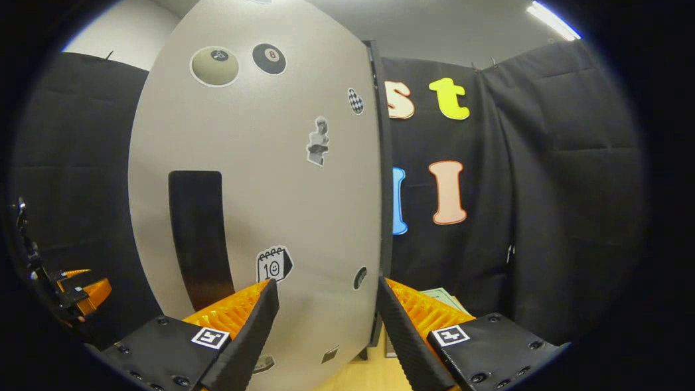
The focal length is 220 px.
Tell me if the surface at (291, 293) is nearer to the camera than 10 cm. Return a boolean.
false
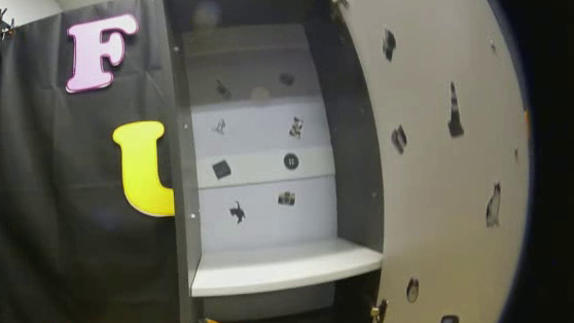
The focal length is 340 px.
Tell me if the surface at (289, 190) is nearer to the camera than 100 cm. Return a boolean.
true
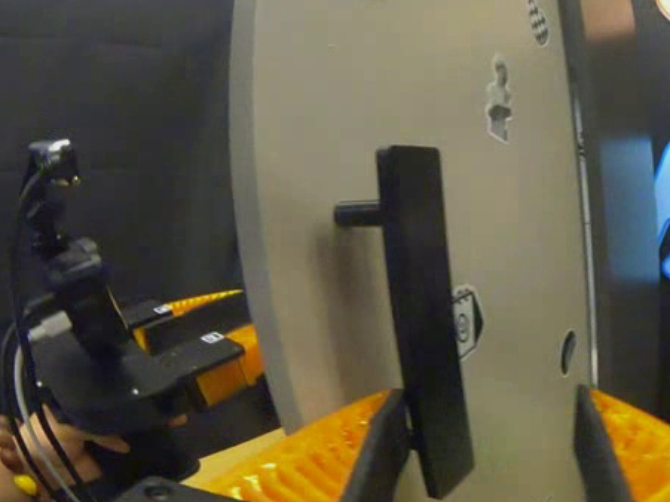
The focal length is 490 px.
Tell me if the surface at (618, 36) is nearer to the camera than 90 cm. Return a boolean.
true
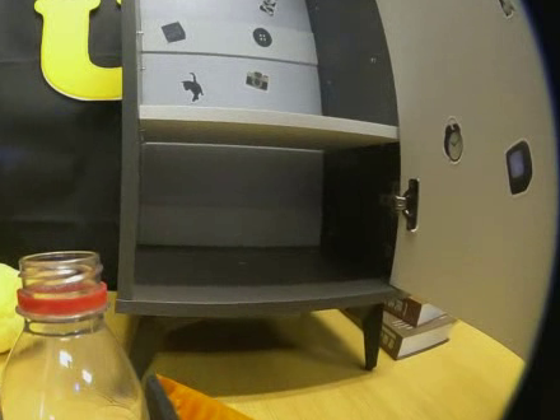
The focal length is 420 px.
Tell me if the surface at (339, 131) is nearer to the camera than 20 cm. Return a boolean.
false
